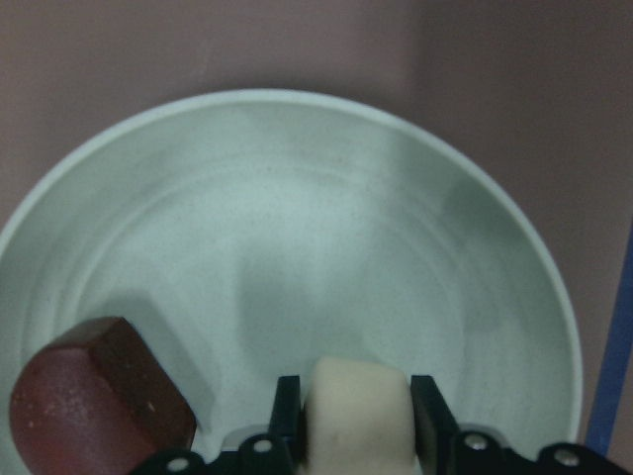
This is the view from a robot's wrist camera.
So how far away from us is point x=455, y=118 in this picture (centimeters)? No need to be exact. 15 centimeters.
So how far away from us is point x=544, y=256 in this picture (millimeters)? 137 millimeters.
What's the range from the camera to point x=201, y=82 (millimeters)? 153 millimeters.
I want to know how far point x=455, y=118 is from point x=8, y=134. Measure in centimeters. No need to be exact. 15 centimeters.
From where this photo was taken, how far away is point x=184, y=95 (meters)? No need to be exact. 0.15 meters.
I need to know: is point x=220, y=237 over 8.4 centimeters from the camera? Yes.
